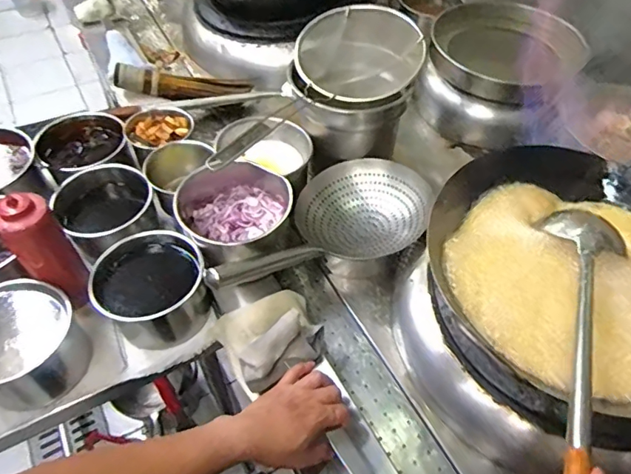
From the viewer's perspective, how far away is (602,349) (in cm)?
60.6

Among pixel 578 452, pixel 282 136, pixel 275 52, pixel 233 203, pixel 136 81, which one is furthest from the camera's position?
pixel 275 52

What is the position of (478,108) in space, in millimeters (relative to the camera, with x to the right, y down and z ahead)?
(361, -285, 1078)

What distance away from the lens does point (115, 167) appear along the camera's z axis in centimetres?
89.4

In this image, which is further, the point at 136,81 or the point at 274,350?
the point at 136,81

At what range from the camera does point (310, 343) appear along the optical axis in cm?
72.6

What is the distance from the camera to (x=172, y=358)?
2.537ft

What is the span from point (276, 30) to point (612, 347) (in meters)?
0.984

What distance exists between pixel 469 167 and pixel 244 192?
38.0 cm

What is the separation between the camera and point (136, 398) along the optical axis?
1.431m

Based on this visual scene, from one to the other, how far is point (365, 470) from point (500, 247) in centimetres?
35.5

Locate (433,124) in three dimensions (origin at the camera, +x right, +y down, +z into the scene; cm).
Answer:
(28.5, -27.1, 118.6)

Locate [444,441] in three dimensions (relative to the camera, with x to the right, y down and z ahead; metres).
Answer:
(0.192, 0.303, 0.724)

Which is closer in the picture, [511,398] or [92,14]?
[511,398]

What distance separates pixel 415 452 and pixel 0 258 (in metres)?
0.663

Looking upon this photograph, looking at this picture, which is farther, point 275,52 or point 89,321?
point 275,52

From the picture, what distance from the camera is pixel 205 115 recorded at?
1159mm

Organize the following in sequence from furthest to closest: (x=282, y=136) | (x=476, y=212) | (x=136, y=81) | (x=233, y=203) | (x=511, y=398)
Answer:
(x=136, y=81), (x=282, y=136), (x=233, y=203), (x=476, y=212), (x=511, y=398)

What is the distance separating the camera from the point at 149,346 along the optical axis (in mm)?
790

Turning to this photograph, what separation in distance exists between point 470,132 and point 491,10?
29.2 centimetres

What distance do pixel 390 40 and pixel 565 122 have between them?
381mm

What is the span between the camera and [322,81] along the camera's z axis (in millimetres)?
916

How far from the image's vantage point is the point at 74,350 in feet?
2.601
